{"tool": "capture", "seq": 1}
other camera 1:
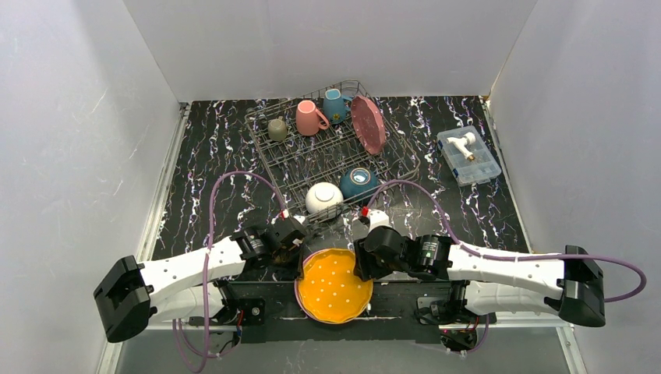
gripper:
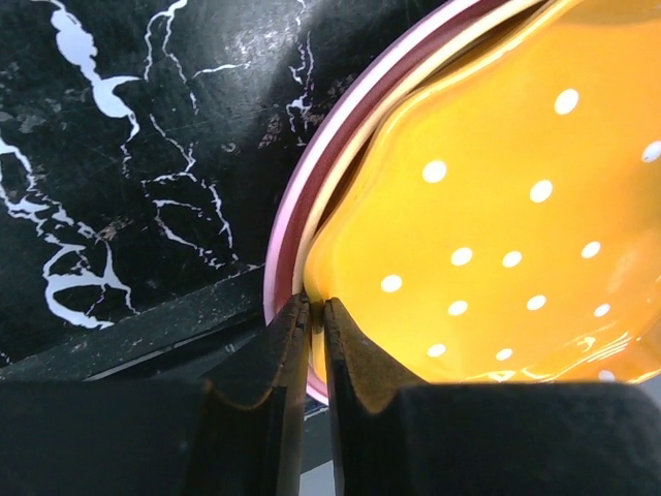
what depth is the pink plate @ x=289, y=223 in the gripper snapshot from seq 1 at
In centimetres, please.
12.8 centimeters
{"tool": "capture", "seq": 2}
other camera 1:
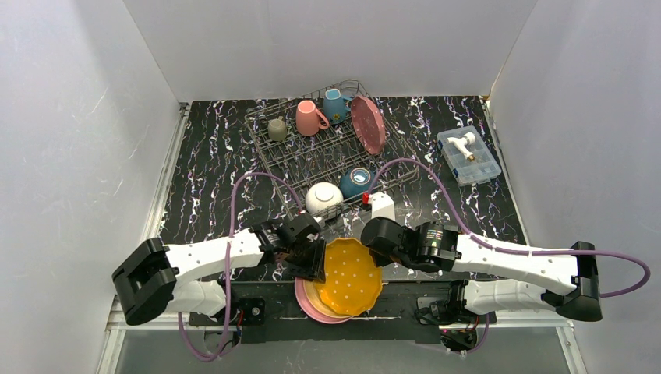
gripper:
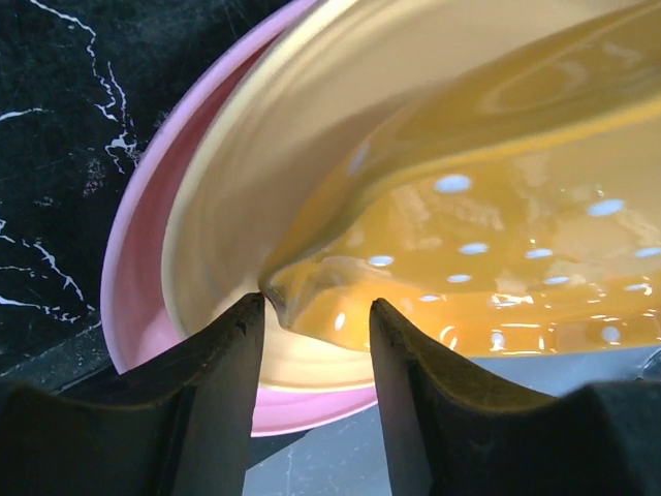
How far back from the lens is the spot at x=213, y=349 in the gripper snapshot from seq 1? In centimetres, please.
19.2 centimeters
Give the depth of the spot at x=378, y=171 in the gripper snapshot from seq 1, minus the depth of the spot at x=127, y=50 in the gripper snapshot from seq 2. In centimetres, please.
2.4 centimeters
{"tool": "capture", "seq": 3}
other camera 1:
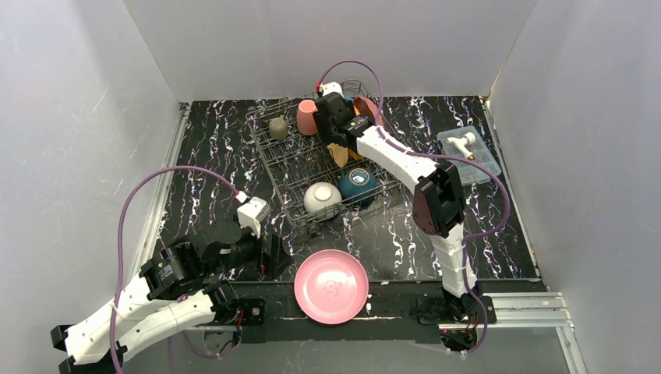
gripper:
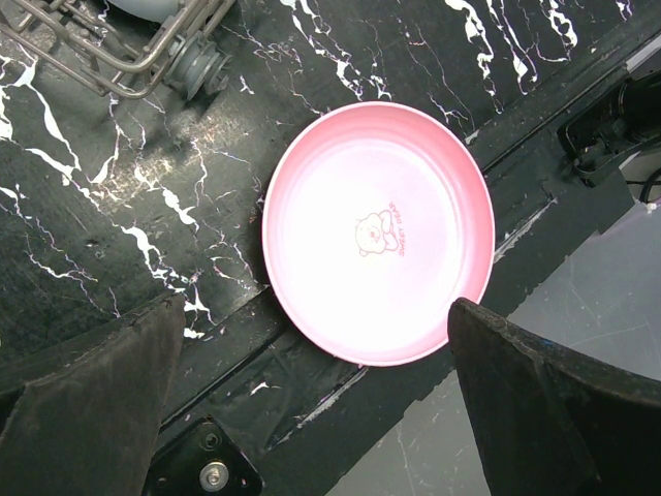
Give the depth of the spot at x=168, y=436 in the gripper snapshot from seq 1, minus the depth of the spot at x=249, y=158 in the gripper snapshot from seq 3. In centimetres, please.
-29.8 centimeters
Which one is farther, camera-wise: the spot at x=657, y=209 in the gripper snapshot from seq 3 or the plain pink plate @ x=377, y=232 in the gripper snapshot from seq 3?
the spot at x=657, y=209 in the gripper snapshot from seq 3
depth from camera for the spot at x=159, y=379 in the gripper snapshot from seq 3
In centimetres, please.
12.7 centimeters
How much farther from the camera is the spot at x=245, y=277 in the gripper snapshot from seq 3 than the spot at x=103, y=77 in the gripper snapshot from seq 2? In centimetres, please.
21.6 centimeters
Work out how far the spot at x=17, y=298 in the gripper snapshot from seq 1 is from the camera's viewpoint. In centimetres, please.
14.5 centimeters
